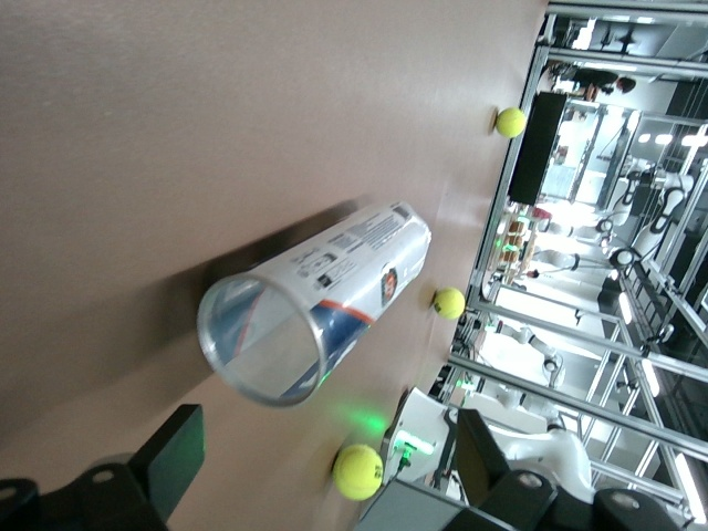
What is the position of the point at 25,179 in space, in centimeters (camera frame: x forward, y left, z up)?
(13.1, 10.3, 2.8)

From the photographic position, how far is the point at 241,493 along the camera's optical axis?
332mm

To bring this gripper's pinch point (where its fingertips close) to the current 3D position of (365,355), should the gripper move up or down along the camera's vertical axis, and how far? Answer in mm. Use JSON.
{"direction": "down", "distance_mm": 47}

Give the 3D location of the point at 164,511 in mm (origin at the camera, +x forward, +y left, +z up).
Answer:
(123, 56, -70)

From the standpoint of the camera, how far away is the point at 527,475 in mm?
109

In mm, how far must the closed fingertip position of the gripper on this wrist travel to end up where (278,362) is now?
72

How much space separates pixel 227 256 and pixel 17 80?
4.88 inches

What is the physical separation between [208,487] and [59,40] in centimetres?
26.4

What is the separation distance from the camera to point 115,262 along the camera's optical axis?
0.170 m

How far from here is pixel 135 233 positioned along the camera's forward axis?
175 mm

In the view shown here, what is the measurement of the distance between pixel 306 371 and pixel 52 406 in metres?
0.108

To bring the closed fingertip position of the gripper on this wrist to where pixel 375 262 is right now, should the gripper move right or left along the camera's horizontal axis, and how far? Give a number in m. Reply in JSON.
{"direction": "right", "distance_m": 0.022}

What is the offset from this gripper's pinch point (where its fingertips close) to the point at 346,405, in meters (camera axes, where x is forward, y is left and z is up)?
(0.371, 0.003, -0.107)

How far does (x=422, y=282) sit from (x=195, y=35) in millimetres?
624

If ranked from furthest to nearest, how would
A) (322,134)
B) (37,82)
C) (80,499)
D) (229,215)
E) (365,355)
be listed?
(365,355) > (322,134) > (229,215) > (37,82) > (80,499)

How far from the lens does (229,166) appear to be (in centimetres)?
21.6

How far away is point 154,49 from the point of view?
15.9 centimetres

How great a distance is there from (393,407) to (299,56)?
72.4cm

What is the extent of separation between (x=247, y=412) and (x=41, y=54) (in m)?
0.241

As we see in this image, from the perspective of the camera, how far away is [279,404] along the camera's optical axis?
22.9 cm

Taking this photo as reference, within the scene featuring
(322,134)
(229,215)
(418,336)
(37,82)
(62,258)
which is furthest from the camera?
(418,336)

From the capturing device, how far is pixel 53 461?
169mm

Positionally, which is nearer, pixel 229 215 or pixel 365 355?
pixel 229 215

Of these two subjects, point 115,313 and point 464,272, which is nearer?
point 115,313

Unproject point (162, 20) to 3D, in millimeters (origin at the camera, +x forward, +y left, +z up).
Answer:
(158, 73, 93)

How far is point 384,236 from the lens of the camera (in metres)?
0.298

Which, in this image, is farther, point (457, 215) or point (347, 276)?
point (457, 215)
